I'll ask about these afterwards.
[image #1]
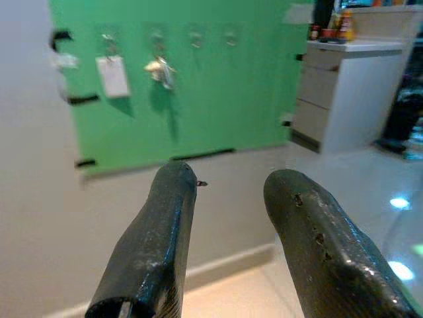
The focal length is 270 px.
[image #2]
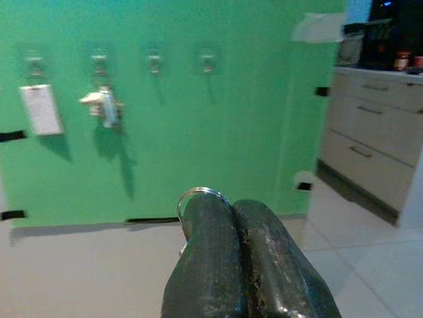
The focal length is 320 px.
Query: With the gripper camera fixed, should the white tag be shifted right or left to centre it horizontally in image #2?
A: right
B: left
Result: A
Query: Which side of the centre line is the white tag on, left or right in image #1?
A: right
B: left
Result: B
